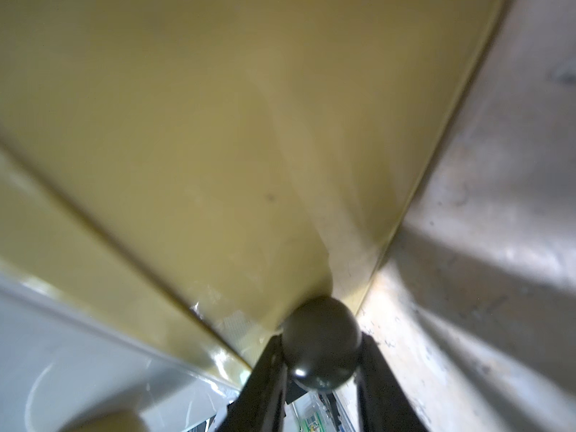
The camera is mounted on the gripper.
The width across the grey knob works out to 1.0 inches.
